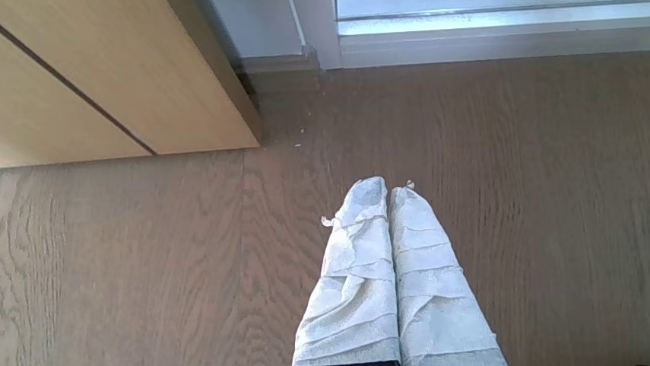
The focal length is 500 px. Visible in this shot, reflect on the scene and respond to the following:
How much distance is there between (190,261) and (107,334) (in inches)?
6.06

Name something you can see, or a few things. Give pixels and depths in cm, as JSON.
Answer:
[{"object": "tan panel", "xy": [0, 68], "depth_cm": 51.8}, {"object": "wood floor", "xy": [76, 303], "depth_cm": 71.6}]

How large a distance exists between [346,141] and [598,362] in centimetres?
45.4

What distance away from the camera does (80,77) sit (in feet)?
1.77

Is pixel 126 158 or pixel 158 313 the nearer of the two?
pixel 158 313

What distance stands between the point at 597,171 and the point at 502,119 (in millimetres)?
151

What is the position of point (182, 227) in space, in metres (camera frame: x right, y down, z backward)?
(-0.208, 0.067, -0.734)

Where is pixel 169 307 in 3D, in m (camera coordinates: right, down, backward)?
(-0.219, 0.176, -0.699)

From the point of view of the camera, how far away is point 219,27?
2.161ft

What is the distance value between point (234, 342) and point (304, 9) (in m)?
0.45

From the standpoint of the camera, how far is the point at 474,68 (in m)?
0.77

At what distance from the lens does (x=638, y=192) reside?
2.235 feet

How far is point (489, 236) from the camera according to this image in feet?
2.24

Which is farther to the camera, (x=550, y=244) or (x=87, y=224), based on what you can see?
(x=87, y=224)

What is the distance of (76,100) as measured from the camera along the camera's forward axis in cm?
58.4

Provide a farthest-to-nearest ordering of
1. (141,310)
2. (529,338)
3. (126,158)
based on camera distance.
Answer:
(126,158), (141,310), (529,338)

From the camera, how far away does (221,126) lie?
2.192ft

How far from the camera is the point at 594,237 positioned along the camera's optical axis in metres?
0.67
